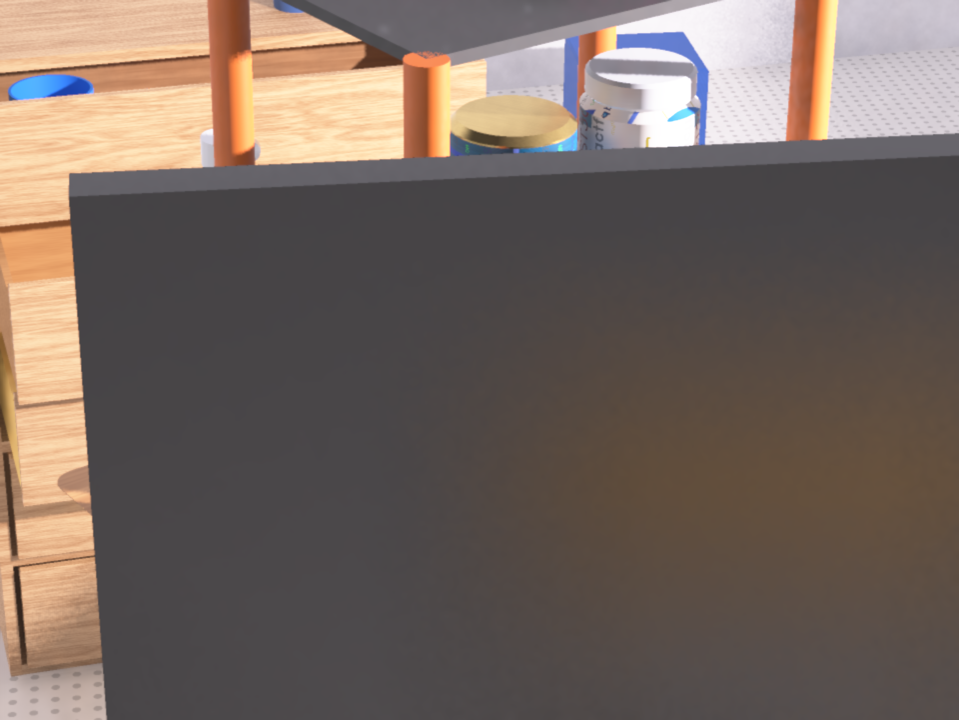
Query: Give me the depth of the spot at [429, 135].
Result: 110.0 cm
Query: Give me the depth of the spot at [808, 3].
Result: 122.2 cm
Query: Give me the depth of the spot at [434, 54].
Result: 110.1 cm
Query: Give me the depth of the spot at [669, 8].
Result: 117.2 cm
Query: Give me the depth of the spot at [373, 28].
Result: 113.1 cm
